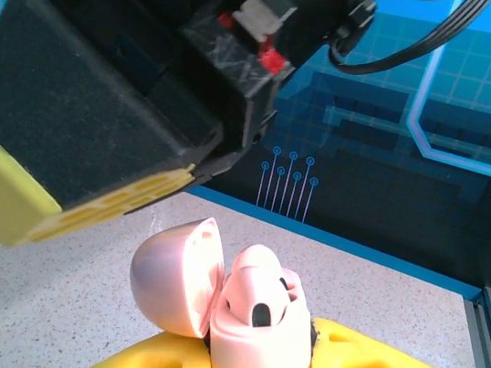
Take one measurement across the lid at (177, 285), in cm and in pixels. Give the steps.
Actual span ~ 2.3 cm
Edges: (177, 226), (177, 333)
Span in pixels = 333 - 226 = 107 px
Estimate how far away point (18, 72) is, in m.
0.08
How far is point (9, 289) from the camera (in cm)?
44.4
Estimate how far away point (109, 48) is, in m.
0.09
